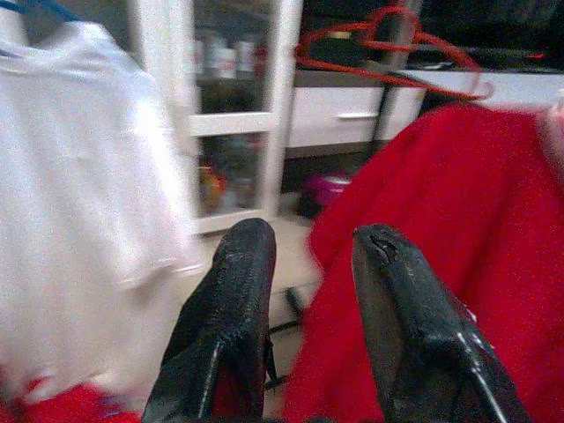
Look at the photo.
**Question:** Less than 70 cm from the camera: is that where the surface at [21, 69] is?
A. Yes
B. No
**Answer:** A.

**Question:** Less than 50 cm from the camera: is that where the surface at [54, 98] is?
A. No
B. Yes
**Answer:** B.

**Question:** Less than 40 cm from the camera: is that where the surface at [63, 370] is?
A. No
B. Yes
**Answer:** A.

